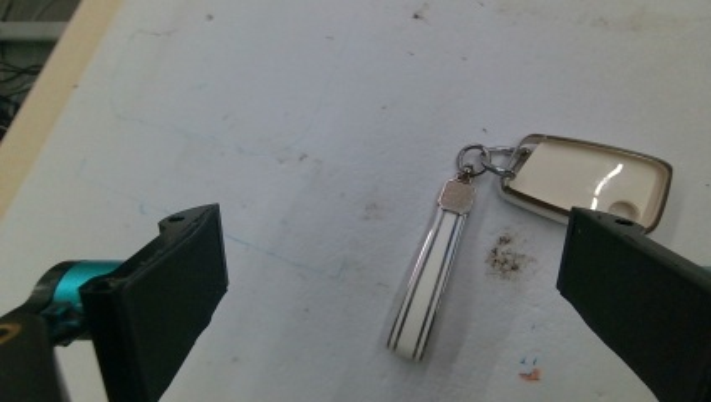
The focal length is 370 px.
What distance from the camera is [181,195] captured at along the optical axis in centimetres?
23.6

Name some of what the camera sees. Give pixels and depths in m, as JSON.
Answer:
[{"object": "key fob", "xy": [587, 180], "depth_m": 0.177}]

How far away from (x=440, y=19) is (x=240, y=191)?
0.16m

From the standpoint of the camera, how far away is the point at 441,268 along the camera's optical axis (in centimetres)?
17.4

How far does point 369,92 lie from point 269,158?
74 millimetres

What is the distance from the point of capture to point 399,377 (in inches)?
7.05

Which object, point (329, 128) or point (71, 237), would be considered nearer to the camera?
point (329, 128)

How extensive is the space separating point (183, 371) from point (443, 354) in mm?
145

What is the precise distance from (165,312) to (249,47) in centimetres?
23.5

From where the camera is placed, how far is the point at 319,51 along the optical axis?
0.24 m

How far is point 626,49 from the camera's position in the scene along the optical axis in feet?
0.64

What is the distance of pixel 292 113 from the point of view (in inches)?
9.16

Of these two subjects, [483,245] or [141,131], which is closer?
[483,245]

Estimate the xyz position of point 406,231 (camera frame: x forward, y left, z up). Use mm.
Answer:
(197, -27, -17)

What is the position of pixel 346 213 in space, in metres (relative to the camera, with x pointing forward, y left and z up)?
(0.207, 0.005, -0.007)

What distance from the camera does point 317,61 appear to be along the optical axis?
0.24 metres

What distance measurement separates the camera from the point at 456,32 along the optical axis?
220 millimetres

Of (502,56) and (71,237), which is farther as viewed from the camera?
(71,237)
